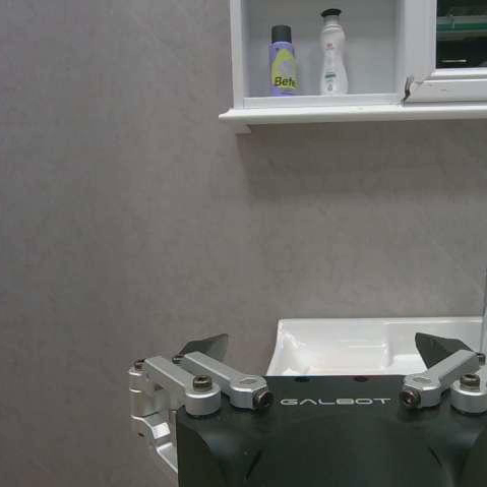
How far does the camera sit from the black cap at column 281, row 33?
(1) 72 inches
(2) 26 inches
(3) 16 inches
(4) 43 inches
2
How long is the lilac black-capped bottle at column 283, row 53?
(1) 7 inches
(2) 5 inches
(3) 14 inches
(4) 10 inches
2
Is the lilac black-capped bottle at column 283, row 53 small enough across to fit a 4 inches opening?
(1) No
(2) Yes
2
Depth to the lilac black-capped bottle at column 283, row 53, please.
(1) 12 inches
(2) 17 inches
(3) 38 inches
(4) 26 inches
4
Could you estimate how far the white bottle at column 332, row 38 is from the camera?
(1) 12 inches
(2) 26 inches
2
